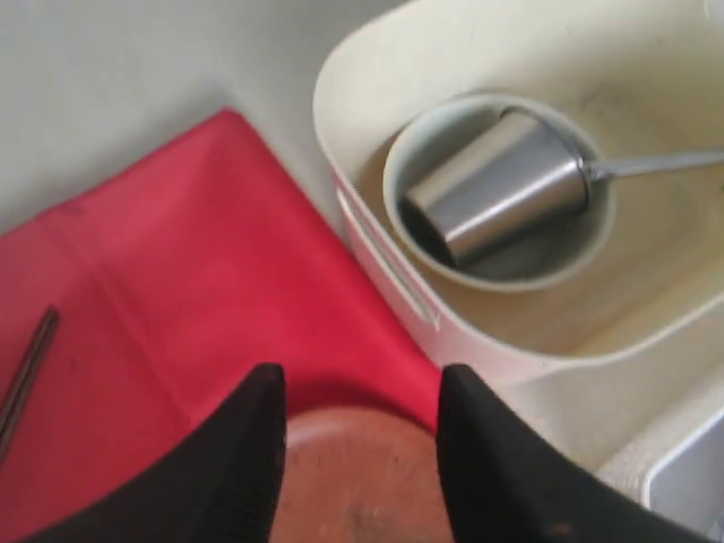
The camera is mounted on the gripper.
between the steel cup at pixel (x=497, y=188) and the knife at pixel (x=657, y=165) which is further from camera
the knife
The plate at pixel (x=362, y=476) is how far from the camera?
30.2 centimeters
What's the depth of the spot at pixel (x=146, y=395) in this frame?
32.7 centimeters
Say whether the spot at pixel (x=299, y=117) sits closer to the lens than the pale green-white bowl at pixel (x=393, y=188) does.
no
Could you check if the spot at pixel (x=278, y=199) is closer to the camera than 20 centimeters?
no
